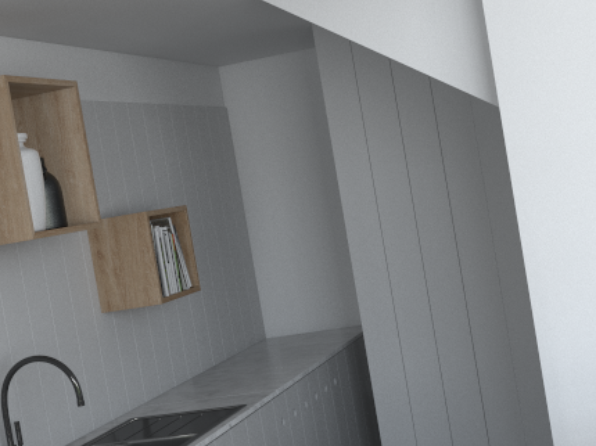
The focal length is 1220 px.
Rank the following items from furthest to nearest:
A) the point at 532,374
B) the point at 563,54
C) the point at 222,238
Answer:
the point at 222,238, the point at 532,374, the point at 563,54

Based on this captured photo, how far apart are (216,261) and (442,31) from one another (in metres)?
2.13

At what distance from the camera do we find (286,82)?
6.12m

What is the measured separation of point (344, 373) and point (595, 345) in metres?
1.86

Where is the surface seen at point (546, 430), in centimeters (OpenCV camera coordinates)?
(103, 85, 502)

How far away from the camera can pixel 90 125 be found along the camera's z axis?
4700 millimetres

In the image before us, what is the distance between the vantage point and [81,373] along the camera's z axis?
14.2 feet

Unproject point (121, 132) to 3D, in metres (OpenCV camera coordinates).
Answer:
(-0.71, -0.37, 4.96)

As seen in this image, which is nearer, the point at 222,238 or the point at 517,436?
the point at 517,436

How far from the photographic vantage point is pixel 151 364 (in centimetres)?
489

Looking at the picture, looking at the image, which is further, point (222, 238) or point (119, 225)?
point (222, 238)

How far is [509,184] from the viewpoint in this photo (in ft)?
16.4

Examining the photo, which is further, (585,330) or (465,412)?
(465,412)

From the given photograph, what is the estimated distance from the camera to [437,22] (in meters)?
3.98

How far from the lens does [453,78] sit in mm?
3979

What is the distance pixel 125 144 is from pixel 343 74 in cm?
95

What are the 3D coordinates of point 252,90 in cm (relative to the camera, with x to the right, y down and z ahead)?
(-23, -67, 618)

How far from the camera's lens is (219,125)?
6.08m

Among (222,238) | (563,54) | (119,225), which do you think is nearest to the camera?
(563,54)

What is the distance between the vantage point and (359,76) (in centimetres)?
513

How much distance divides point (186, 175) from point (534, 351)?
1742mm

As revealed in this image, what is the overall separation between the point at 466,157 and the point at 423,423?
3.73ft

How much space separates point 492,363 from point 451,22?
1.68 m
